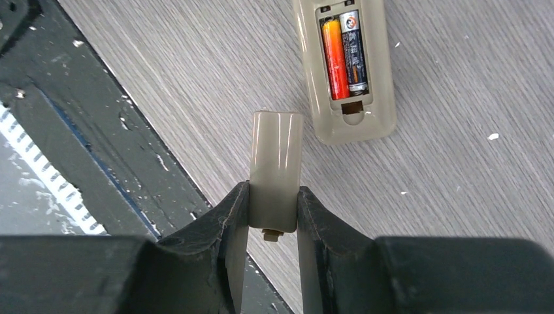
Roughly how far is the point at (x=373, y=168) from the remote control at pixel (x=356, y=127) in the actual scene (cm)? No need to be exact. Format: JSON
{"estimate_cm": 4}
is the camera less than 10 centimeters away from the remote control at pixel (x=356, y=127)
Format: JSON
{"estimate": false}
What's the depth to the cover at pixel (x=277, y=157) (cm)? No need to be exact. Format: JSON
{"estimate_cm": 13}
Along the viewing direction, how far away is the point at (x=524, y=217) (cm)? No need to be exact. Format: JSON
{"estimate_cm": 18}
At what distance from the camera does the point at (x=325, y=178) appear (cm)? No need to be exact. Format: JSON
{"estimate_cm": 20}
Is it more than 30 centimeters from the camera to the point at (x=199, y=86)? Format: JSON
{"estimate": false}
